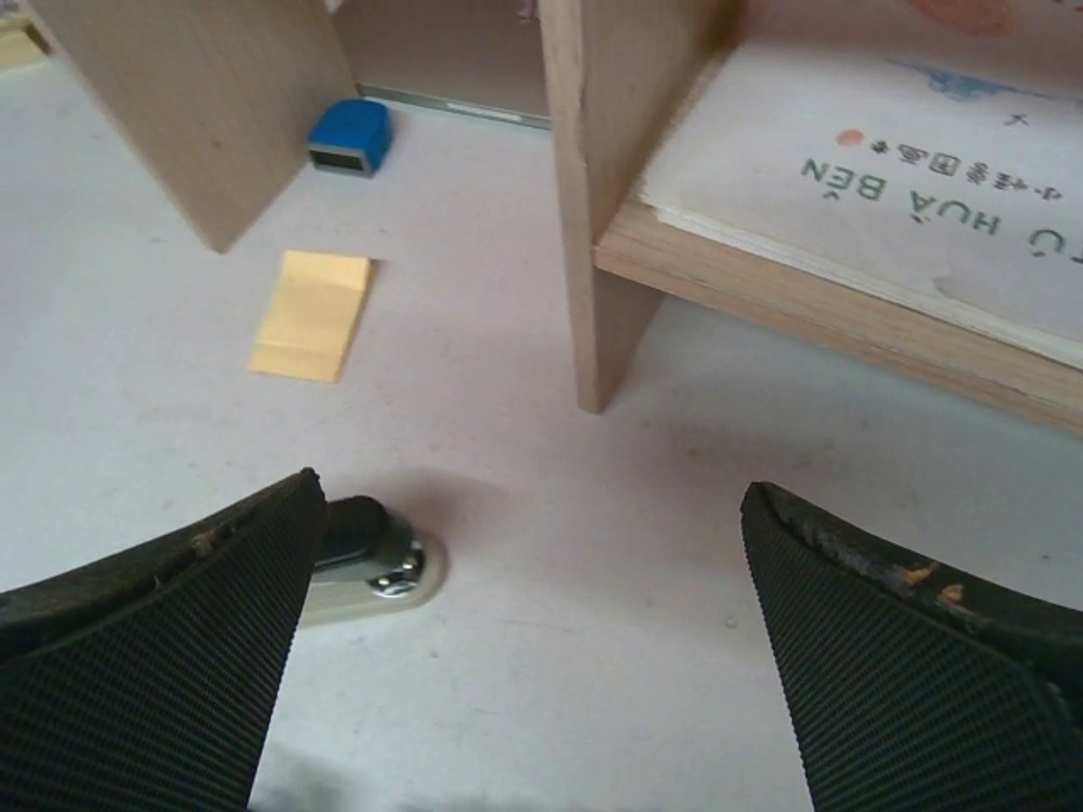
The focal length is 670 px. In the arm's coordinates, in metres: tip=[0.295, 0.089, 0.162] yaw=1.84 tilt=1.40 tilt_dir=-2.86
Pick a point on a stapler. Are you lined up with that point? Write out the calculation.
Stapler: pixel (364, 548)
Spot straight below the gripper: (568, 634)
Offset right in the image ≈ -0.072 m
Offset up in the image ≈ 0.019 m
Image right, in the arm's axes = (cos(yaw), sin(yaw)) = (cos(1.84), sin(1.84)) = (-0.266, 0.964)
Image up, in the arm's axes = (-sin(yaw), cos(yaw)) = (-0.964, -0.266)
Move = offset right * image right + offset up * image up = -0.072 * (-0.266, 0.964) + 0.019 * (-0.964, -0.266) = (0.001, -0.074) m
New position = tip + move = (0.295, 0.089) + (0.001, -0.074) = (0.296, 0.015) m
Distance to move = sqrt(0.001^2 + (-0.074)^2) = 0.074 m
Lined up (within 0.02 m)? 0.074 >= 0.02, so no
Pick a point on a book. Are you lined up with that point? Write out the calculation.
Book: pixel (896, 186)
Spot straight below the gripper: (568, 634)
Offset right in the image ≈ 0.108 m
Offset up in the image ≈ 0.101 m
Image right, in the arm's axes = (cos(yaw), sin(yaw)) = (cos(1.84), sin(1.84)) = (-0.266, 0.964)
Image up, in the arm's axes = (-sin(yaw), cos(yaw)) = (-0.964, -0.266)
Move = offset right * image right + offset up * image up = 0.108 * (-0.266, 0.964) + 0.101 * (-0.964, -0.266) = (-0.126, 0.077) m
New position = tip + move = (0.295, 0.089) + (-0.126, 0.077) = (0.169, 0.166) m
Distance to move = sqrt((-0.126)^2 + 0.077^2) = 0.148 m
Lined up (within 0.02 m)? 0.148 >= 0.02, so no
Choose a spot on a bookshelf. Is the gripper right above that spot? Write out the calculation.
Bookshelf: pixel (586, 186)
Spot straight below the gripper: (568, 634)
Offset right in the image ≈ 0.014 m
Offset up in the image ≈ 0.098 m
Image right, in the arm's axes = (cos(yaw), sin(yaw)) = (cos(1.84), sin(1.84)) = (-0.266, 0.964)
Image up, in the arm's axes = (-sin(yaw), cos(yaw)) = (-0.964, -0.266)
Move = offset right * image right + offset up * image up = 0.014 * (-0.266, 0.964) + 0.098 * (-0.964, -0.266) = (-0.098, -0.013) m
New position = tip + move = (0.295, 0.089) + (-0.098, -0.013) = (0.197, 0.076) m
Distance to move = sqrt((-0.098)^2 + (-0.013)^2) = 0.099 m
Lined up (within 0.02 m)? 0.099 >= 0.02, so no
